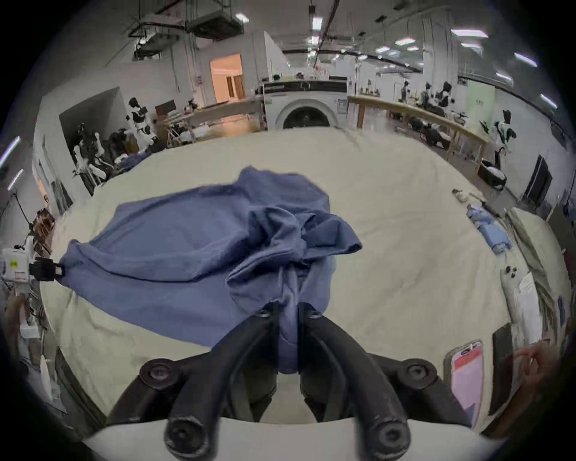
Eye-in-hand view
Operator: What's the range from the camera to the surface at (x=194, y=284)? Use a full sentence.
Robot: From the lens, the surface at (x=194, y=284) is about 18.3 cm away.
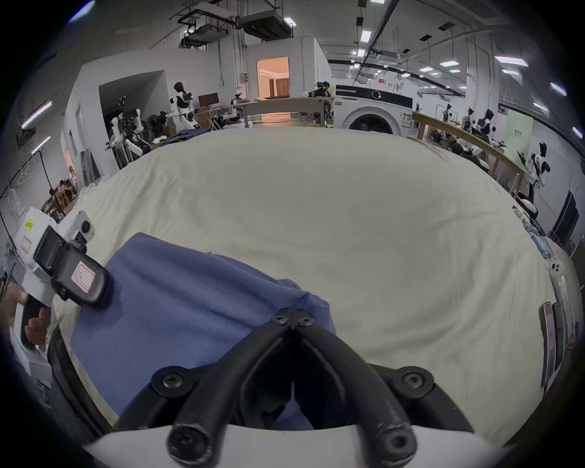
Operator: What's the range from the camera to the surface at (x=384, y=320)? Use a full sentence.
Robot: From the lens, the surface at (x=384, y=320) is about 11.6 cm away.
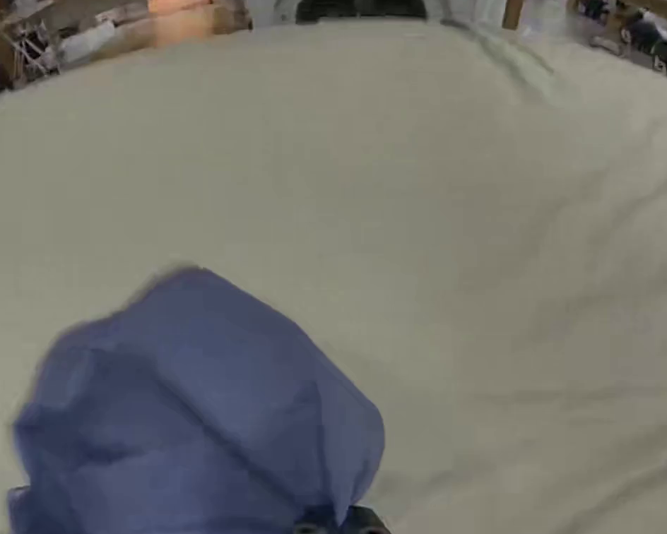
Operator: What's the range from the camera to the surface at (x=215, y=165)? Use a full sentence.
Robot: From the lens, the surface at (x=215, y=165) is about 28.6 cm away.
